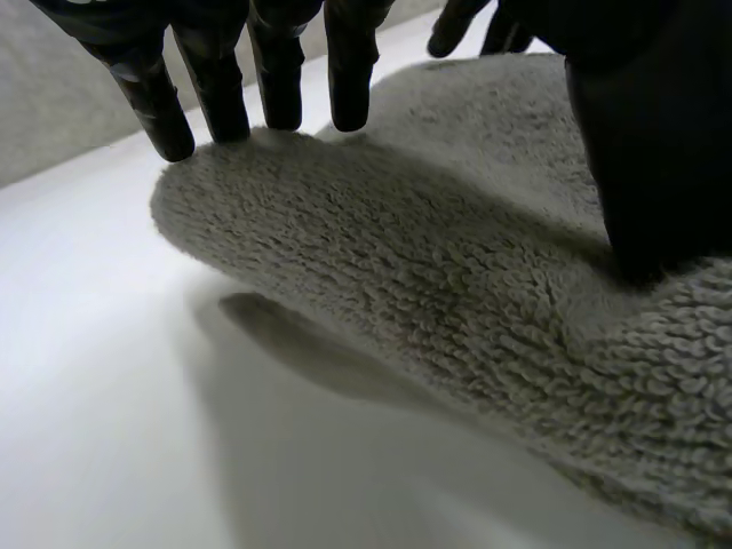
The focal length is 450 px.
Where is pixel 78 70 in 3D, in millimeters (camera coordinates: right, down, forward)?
(-366, -264, 564)

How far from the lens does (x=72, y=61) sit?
55.8 centimetres

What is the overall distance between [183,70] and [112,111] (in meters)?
0.11

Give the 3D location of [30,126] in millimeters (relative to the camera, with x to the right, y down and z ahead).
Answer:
(-422, -191, 557)

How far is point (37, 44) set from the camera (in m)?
0.53

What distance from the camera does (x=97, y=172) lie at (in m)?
0.51

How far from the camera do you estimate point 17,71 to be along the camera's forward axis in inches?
21.00

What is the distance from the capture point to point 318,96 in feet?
1.79

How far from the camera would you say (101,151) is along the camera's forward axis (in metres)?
0.58

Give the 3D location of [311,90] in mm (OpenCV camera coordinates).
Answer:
(-71, -239, 571)

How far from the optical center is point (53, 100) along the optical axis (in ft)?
1.84

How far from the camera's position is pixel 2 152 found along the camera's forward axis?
1.809 feet

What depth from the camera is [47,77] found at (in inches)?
21.65
